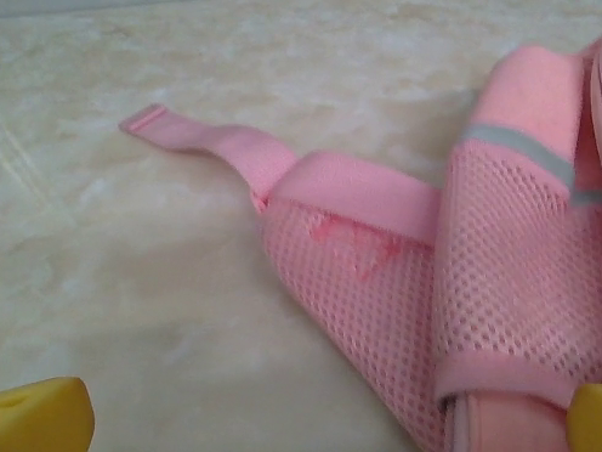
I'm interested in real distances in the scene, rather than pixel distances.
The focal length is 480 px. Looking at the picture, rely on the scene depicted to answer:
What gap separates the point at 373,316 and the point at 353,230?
3.7cm

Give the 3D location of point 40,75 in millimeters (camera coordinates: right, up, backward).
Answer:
(-175, 101, -329)

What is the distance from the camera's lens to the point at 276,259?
0.605 feet

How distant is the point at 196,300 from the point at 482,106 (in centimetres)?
13.4

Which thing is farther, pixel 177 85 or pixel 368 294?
pixel 177 85

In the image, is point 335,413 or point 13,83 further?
point 13,83

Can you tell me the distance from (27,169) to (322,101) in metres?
0.164

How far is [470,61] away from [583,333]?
0.691ft

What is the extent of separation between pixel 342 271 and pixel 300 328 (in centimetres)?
2.7

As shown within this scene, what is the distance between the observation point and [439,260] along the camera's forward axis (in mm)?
141

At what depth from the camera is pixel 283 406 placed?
0.158 metres

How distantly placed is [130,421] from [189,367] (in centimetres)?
2.5

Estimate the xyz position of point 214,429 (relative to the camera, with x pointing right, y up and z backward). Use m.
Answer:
(-0.028, -0.066, -0.156)

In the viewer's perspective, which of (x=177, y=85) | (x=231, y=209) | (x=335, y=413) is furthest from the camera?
(x=177, y=85)

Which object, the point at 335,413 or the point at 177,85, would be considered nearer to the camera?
the point at 335,413

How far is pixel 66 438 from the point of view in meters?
0.089

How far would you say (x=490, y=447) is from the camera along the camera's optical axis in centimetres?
10.6

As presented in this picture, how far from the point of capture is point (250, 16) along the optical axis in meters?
0.357

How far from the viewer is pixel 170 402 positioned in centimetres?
16.4

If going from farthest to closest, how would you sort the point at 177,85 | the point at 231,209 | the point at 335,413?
1. the point at 177,85
2. the point at 231,209
3. the point at 335,413

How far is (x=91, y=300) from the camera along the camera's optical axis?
0.646ft

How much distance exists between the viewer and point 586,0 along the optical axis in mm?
326

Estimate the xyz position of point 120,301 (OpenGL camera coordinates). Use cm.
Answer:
(-7.2, -3.1, -19.5)
